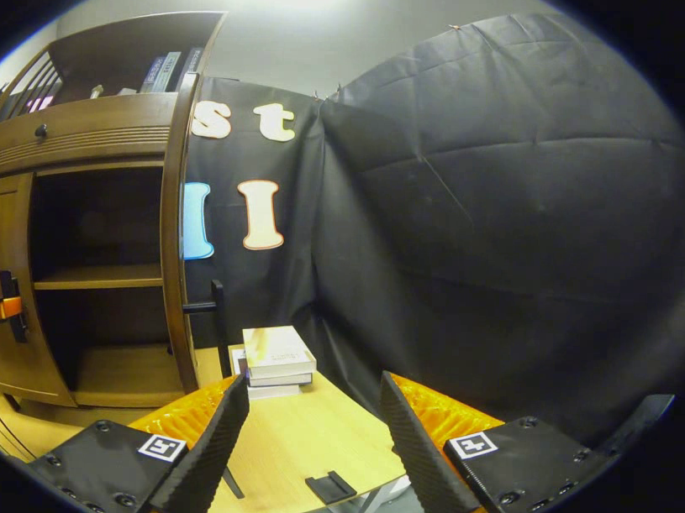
Depth estimate for the point at (345, 295), please. (in metres) -> 1.009 m.
Of the point at (430, 290) and the point at (255, 199), which is a longer way from the camera? -> The point at (255, 199).
Where in the image do you see the light wooden table, and how far from the camera (in metres)? Not visible? Then just say skip. -> (302, 444), 0.418 m
